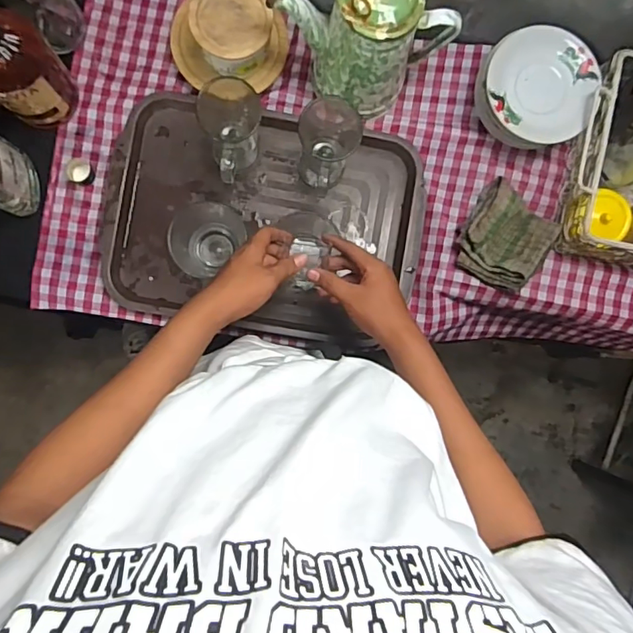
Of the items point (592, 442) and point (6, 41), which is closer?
point (6, 41)

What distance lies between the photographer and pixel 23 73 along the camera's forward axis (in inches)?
23.77

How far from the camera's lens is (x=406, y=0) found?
54.6cm

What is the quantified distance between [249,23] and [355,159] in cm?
22.9

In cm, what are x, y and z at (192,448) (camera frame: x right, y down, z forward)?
(-7.4, 7.9, 30.6)

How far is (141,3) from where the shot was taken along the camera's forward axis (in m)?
0.734

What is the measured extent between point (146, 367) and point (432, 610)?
0.317 metres

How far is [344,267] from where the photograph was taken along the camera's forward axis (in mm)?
610

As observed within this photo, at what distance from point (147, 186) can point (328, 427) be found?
52.0 cm

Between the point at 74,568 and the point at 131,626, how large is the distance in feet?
0.134

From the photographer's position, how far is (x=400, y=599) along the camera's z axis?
9.01 inches

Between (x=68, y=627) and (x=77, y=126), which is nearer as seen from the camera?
(x=68, y=627)

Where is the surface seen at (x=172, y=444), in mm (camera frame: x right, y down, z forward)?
(-86, 76, 304)

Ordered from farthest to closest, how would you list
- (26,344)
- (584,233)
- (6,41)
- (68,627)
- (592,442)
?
(592,442) → (26,344) → (584,233) → (6,41) → (68,627)

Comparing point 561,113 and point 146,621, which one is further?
point 561,113

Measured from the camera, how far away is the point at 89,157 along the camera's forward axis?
2.371ft

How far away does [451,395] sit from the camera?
0.506 meters

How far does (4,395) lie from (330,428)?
139.5cm

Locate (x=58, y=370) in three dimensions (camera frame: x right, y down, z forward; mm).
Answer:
(-723, 151, 1433)

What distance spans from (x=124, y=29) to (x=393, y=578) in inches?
31.18

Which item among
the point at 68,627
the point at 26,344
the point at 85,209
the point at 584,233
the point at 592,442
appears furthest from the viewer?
the point at 592,442

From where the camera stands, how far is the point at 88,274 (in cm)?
72.1

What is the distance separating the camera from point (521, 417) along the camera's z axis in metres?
1.528
